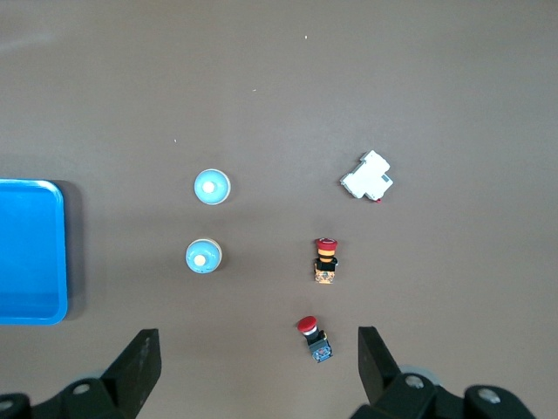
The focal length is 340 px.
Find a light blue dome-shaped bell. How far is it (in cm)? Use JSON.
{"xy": [212, 185], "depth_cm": 56.8}
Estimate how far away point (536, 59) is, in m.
0.59
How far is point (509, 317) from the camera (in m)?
0.64
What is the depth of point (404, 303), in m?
0.63
